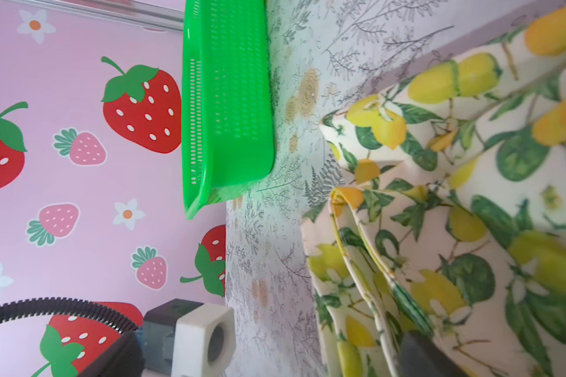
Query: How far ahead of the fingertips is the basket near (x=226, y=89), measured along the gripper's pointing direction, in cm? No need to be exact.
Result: 29 centimeters
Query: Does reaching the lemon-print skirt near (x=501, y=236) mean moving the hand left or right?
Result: right
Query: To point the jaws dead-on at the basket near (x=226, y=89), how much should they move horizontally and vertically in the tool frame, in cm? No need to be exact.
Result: 6 centimeters to the left and 3 centimeters up
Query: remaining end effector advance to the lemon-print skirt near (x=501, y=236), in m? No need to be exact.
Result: 0.03 meters
